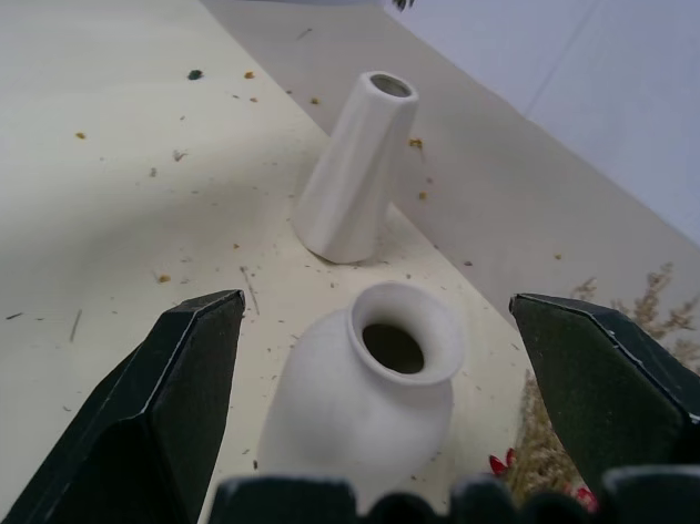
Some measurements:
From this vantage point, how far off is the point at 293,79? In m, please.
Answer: It's roughly 0.566 m from the lens.
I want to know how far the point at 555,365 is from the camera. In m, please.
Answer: It's roughly 0.087 m from the lens.
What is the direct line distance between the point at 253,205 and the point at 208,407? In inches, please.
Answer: I get 12.9 in.
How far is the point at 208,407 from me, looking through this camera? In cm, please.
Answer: Estimated at 7.7 cm.
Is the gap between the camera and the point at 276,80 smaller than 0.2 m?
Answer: No.
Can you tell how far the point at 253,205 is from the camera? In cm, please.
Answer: Depth: 38.9 cm.
